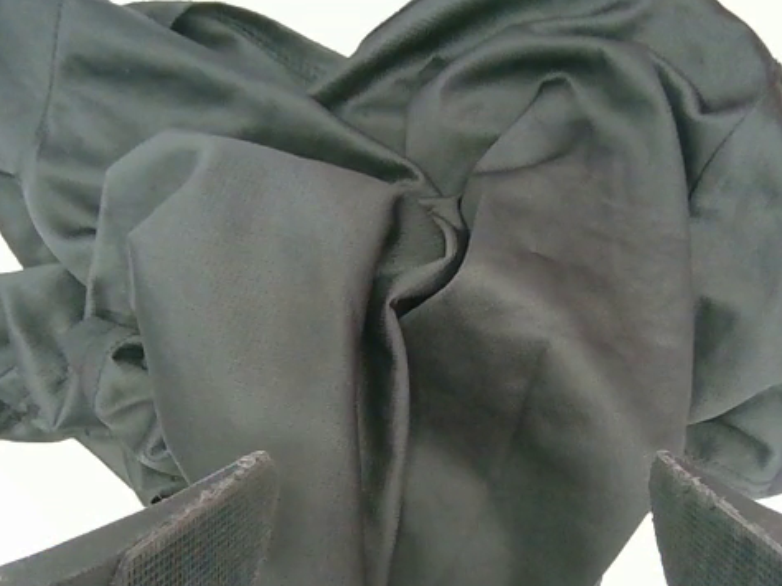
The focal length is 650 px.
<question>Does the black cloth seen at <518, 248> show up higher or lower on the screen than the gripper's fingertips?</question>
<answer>Higher.</answer>
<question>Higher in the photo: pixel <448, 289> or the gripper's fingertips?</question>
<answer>Pixel <448, 289>.</answer>
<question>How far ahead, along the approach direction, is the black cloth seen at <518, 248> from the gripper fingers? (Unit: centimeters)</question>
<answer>8.5 centimeters.</answer>
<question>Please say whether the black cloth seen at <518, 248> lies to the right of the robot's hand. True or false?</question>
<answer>True.</answer>
